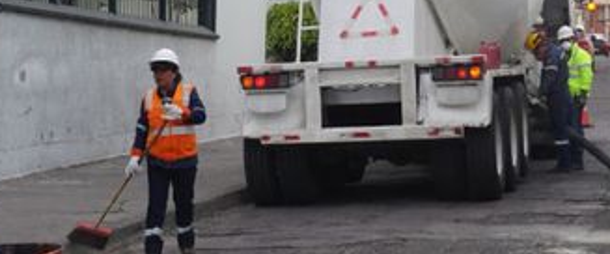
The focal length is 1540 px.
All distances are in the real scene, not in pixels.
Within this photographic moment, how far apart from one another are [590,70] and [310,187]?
765 cm

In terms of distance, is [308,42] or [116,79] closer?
[308,42]

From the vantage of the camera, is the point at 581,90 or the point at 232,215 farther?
the point at 581,90

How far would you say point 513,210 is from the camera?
14.6 metres

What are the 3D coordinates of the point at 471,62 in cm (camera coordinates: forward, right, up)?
(1427, 154, 60)

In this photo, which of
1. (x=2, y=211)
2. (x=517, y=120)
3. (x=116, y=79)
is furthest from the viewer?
(x=116, y=79)

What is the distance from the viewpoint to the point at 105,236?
407 inches

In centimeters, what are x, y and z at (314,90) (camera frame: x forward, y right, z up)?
(1453, 9, 34)

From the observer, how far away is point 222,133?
83.3ft

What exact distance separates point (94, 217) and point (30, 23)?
15.4 feet

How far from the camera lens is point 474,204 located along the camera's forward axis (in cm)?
1519

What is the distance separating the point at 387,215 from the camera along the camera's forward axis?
14.3 m

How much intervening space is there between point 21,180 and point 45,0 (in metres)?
2.53

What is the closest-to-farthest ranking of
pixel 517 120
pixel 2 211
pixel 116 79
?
pixel 2 211
pixel 517 120
pixel 116 79

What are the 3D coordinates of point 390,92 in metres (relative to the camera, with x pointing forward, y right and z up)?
(14.60, 0.81, 0.33)

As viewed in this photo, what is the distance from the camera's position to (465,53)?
16.1 m

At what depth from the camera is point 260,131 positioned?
1462cm

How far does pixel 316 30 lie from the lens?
49.7 ft

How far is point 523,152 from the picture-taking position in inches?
693

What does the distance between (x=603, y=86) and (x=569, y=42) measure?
1088 inches

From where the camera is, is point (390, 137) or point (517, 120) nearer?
point (390, 137)

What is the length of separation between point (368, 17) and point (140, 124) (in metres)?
4.20

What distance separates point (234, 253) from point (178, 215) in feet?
2.11
